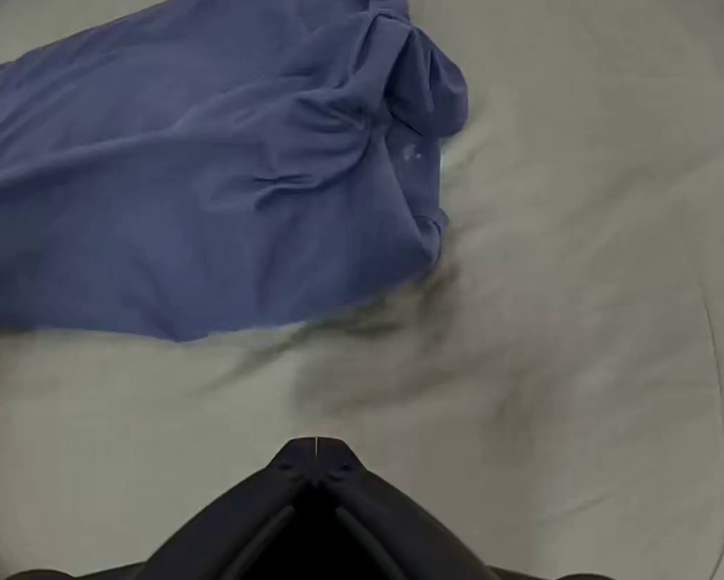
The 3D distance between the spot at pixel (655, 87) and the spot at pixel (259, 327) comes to 0.375 m.
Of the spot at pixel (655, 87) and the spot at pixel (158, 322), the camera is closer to the spot at pixel (158, 322).
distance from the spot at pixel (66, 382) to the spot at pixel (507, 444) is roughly 0.223 m
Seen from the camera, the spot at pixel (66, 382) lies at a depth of 0.173 m.
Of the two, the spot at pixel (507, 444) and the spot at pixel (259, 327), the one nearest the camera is the spot at pixel (507, 444).
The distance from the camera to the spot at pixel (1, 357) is 0.178 m.
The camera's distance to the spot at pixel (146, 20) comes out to 0.313 m.
